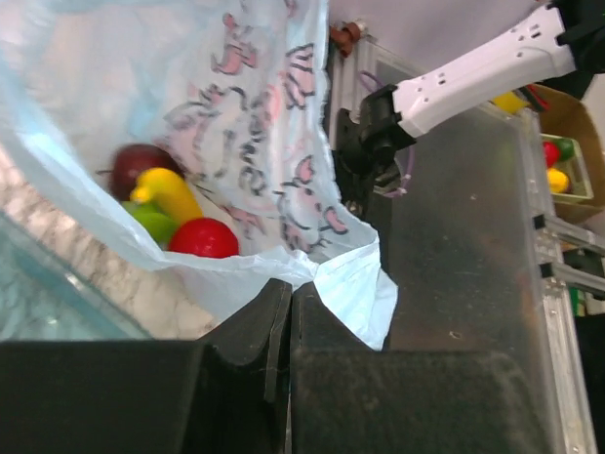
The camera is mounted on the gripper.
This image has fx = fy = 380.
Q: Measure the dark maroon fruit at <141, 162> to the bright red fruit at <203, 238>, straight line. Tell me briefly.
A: About 9.2 centimeters apart.
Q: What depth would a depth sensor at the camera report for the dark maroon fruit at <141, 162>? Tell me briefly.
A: About 35.9 centimeters.
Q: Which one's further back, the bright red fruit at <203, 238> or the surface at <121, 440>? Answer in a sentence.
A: The bright red fruit at <203, 238>, it's more distant.
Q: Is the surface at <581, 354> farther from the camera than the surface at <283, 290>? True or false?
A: true
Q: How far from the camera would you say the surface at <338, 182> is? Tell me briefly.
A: About 60.8 centimeters from the camera.
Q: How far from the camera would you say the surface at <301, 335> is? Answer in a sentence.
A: The surface at <301, 335> sits about 8.3 centimeters away.
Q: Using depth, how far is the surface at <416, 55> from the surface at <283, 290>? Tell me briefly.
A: Just about 81.2 centimeters.
